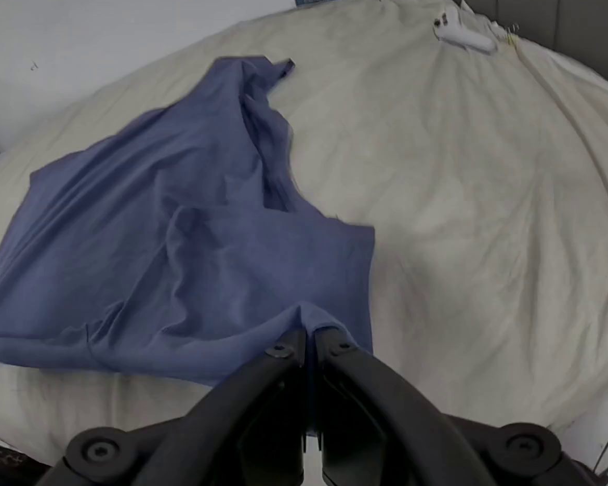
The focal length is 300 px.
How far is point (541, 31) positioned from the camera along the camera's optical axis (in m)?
0.273

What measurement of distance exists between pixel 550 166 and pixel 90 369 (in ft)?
1.504

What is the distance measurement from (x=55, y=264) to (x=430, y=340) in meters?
0.400

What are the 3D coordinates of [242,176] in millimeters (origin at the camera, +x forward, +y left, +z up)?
(292, 63, 67)

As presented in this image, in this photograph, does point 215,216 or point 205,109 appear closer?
point 215,216

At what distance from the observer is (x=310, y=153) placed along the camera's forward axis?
0.295 meters

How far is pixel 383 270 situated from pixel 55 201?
1.588 feet

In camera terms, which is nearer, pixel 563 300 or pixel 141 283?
pixel 563 300

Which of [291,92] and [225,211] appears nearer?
[225,211]

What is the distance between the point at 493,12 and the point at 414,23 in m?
0.164

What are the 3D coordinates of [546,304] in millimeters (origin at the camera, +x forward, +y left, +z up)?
(154, -163, -48)

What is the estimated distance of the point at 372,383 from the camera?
0.072 meters

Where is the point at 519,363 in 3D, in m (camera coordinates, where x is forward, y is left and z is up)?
(0.144, -0.132, -0.081)

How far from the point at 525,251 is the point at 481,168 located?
9.0 cm

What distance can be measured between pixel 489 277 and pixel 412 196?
0.092 m

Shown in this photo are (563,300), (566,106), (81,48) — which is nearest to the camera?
(563,300)

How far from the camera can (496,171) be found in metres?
0.222

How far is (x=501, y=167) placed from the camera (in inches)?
8.77

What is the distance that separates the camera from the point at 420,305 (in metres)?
0.185

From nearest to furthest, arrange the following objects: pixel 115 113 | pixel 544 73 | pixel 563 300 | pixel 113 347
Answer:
pixel 563 300 → pixel 113 347 → pixel 544 73 → pixel 115 113

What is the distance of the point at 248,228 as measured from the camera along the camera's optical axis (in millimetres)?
236

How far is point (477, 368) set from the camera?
152mm

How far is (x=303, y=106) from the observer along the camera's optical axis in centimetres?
34.7
